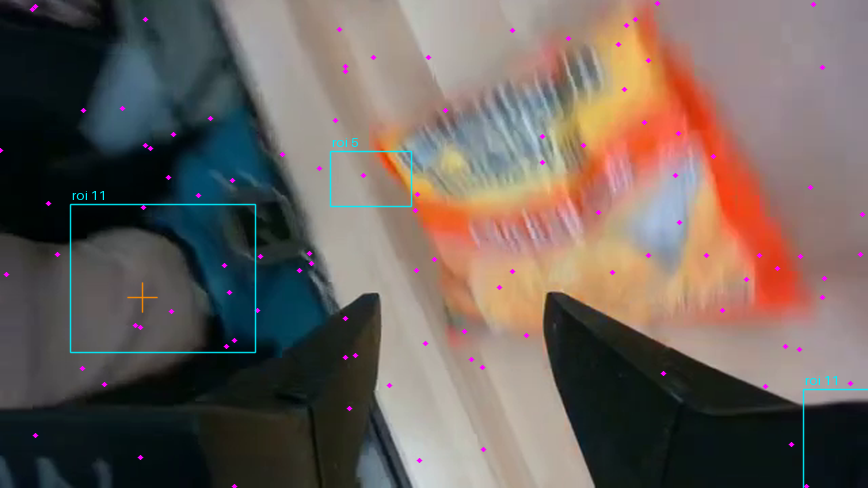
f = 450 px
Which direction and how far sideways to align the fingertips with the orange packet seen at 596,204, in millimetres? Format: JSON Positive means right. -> {"right_mm": 48}
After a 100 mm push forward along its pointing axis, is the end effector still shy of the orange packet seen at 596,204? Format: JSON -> {"answer": false}
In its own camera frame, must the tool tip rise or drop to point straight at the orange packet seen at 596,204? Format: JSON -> {"answer": "up"}
